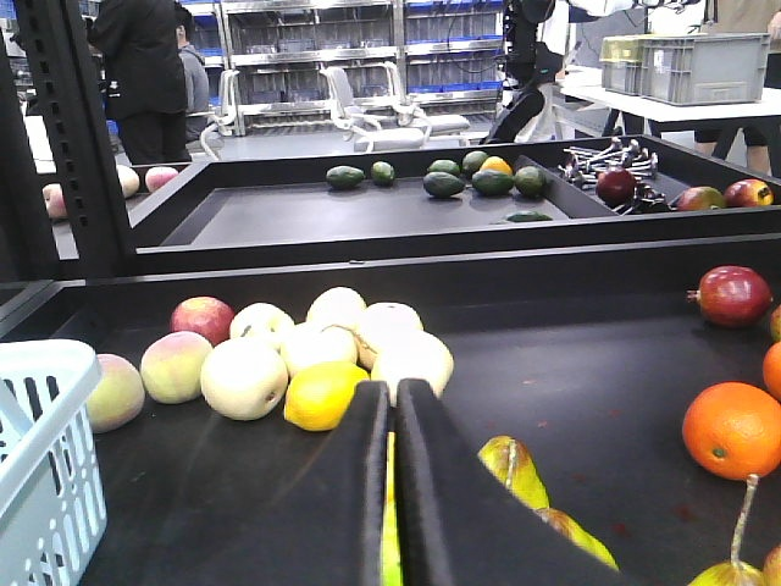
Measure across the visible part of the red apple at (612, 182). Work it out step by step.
True size ≈ 7.6 cm
Endpoints: (602, 172), (629, 199)
Size in pixels = sqrt((629 - 602)^2 + (199 - 172)^2) = 38 px
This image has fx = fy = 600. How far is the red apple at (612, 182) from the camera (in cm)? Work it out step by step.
Depth = focal length * true size / size in pixels = 600 * 7.6 / 38 = 120.0 cm
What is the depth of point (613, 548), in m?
0.448
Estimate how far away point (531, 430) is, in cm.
58.1
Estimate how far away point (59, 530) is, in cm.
40.0
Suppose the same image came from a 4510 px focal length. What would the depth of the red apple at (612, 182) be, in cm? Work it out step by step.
Depth = focal length * true size / size in pixels = 4510 * 7.6 / 38 = 902.0 cm
